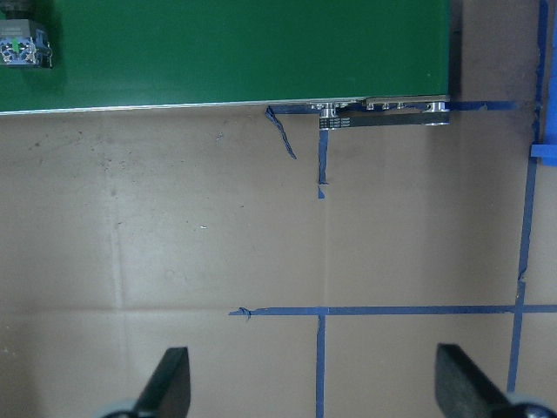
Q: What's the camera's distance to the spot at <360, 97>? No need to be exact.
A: 38 cm
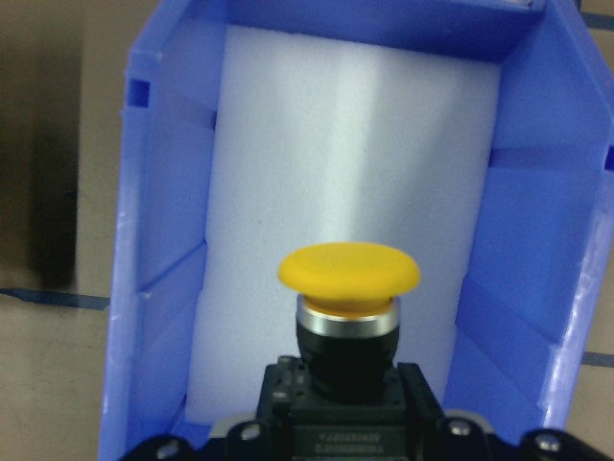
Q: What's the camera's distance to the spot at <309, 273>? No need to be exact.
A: 13 cm
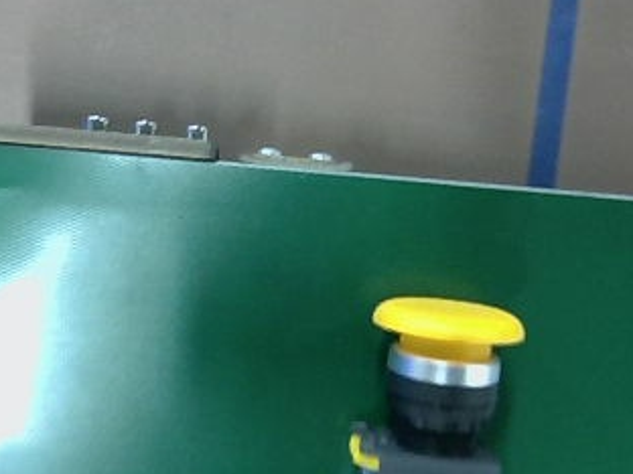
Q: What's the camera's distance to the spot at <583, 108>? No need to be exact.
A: 34 cm
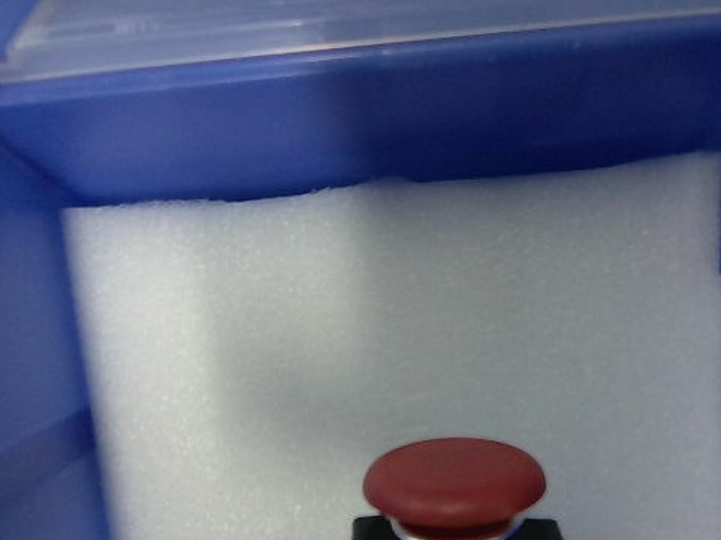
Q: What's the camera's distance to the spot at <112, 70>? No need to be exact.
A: 15 cm
